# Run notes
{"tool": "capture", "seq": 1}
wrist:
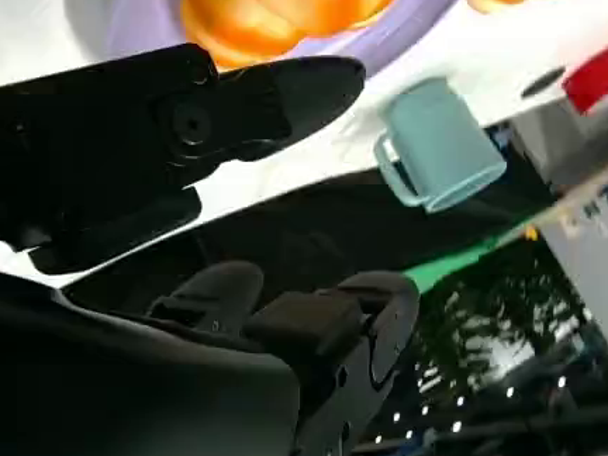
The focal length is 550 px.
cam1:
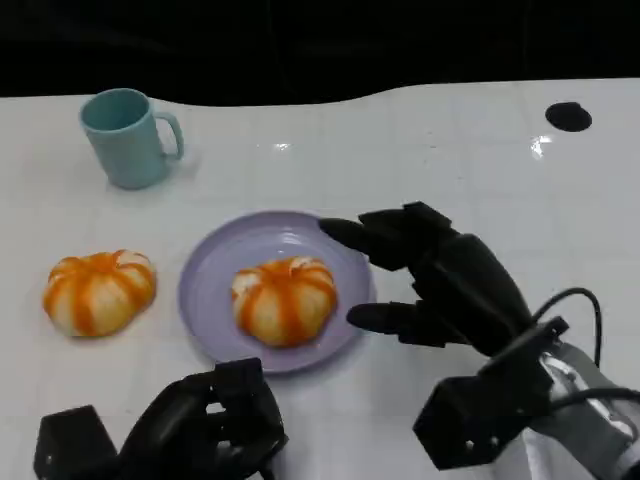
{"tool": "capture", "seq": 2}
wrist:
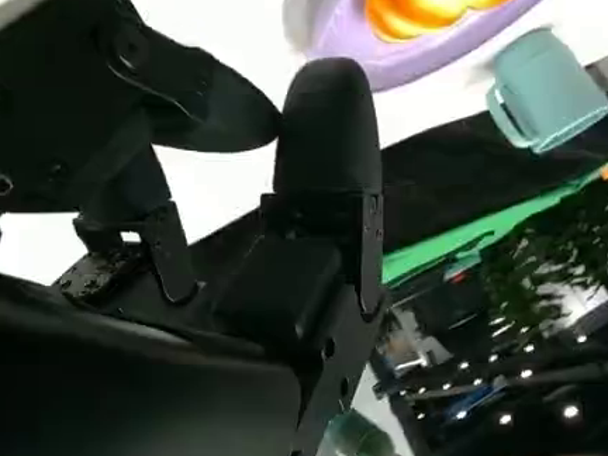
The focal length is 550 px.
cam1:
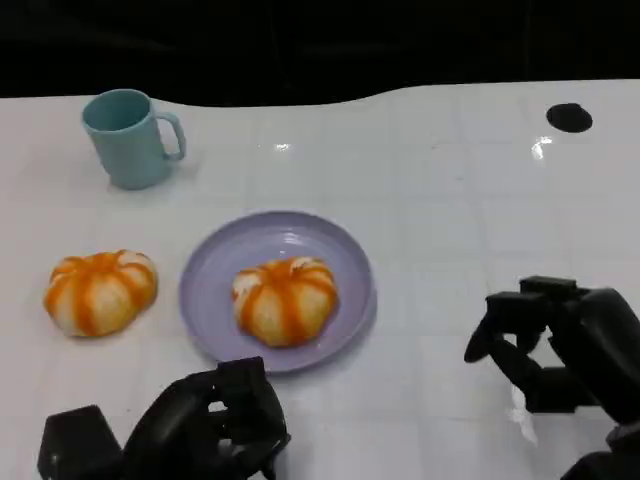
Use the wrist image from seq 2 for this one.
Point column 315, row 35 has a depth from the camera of 11.2 inches.
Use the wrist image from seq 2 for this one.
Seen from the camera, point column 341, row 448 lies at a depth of 55.7 inches.
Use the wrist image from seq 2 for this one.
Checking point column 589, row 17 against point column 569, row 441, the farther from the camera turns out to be point column 569, row 441.
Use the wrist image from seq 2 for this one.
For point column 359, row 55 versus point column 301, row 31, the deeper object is point column 359, row 55.
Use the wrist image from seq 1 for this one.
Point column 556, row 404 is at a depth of 174.0 inches.
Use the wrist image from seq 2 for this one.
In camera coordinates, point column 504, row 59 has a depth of 20.5 inches.
